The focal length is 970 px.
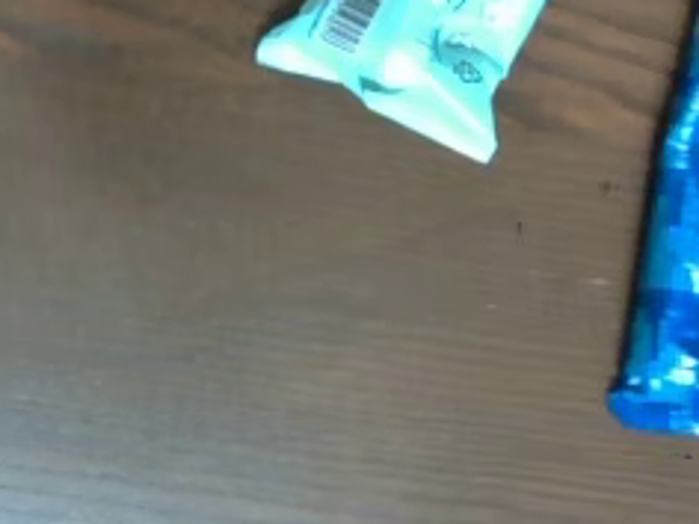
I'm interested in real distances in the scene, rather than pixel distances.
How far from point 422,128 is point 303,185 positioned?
1.79 inches

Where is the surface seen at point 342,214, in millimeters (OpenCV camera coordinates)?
(-3, -17, 341)

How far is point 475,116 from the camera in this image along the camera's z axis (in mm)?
319

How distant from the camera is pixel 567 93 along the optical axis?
36.5cm

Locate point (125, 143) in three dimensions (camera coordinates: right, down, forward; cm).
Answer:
(-7.6, -4.0, 32.2)

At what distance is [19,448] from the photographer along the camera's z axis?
310mm

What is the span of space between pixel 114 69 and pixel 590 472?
22.6 cm

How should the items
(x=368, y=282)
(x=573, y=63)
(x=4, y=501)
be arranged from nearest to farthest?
(x=4, y=501), (x=368, y=282), (x=573, y=63)

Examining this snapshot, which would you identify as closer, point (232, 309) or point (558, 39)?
point (232, 309)

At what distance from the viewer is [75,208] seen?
31.7 cm

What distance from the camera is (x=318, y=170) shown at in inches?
13.35

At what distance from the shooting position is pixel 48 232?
12.38 inches

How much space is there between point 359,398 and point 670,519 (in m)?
0.133

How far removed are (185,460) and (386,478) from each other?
0.072 m

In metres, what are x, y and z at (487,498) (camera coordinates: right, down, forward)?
(0.050, 0.086, 0.352)

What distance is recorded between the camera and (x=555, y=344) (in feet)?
1.183

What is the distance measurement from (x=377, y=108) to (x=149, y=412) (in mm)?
128

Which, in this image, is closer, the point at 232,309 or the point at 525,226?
the point at 232,309

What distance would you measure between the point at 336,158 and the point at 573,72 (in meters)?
0.098

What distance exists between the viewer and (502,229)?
35.7cm

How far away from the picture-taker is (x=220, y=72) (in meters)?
0.331

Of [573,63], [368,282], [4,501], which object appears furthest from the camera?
[573,63]
